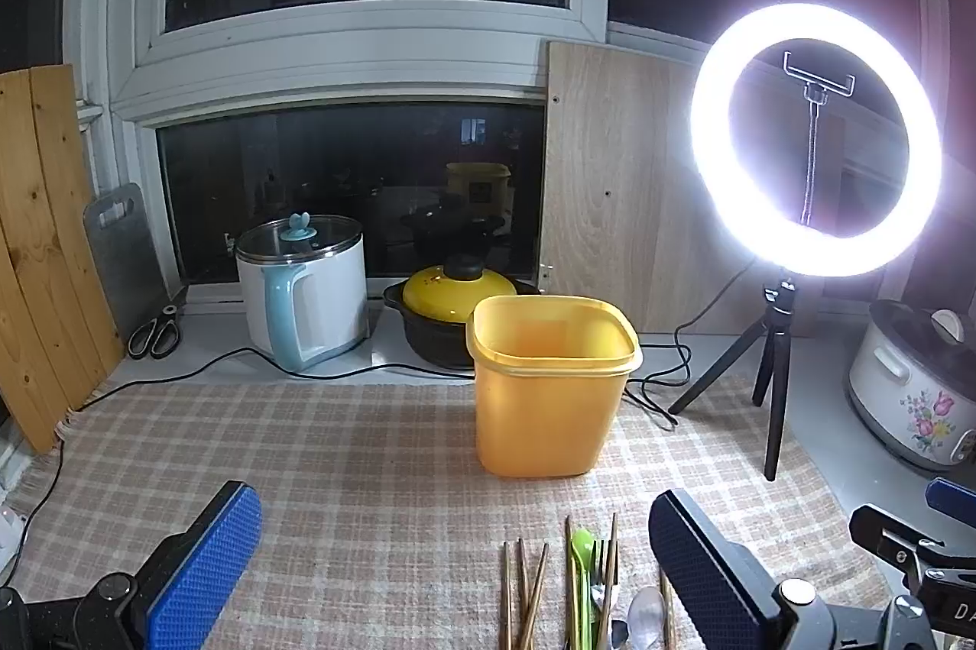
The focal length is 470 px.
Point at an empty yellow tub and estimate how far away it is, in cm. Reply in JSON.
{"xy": [549, 393], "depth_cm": 36.3}
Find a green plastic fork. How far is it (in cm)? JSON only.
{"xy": [581, 626], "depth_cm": 29.3}
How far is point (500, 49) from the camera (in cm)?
51.3
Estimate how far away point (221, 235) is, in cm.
70.1
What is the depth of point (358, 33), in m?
0.49
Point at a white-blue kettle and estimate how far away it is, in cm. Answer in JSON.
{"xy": [304, 294], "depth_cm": 52.0}
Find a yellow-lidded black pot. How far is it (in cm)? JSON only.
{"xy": [449, 317], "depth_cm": 53.3}
